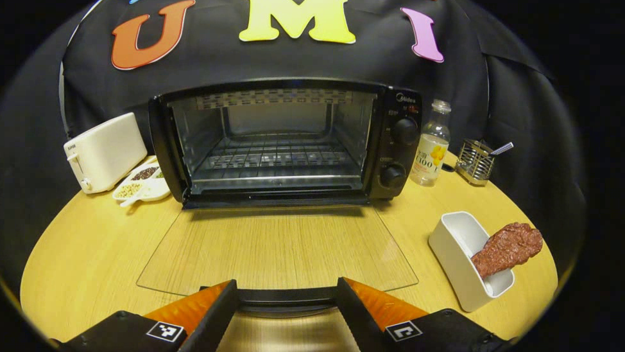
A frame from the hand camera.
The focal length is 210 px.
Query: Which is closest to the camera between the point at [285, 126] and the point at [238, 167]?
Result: The point at [238, 167]
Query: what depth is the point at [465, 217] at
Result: Approximately 22 cm
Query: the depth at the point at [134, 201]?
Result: Approximately 24 cm
